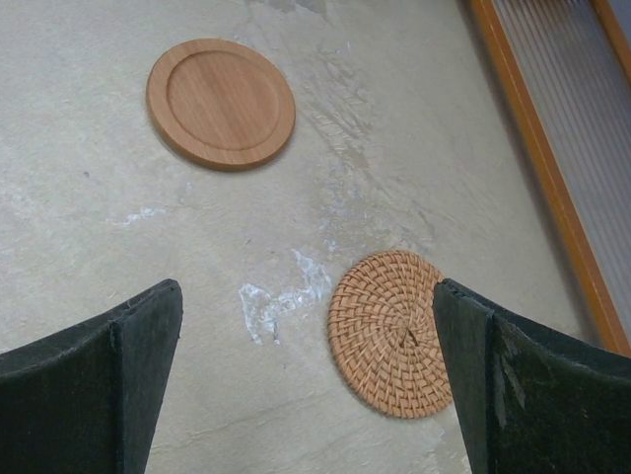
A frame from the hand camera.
> Depth order question: does point (49, 30) come after point (39, 382) going away from the camera?
Yep
> Tell me the distance between the camera and point (56, 242). Answer in centimetres. Number only.
20.9
> Which would the camera see as farther away: point (577, 57) or point (427, 414)?
point (577, 57)
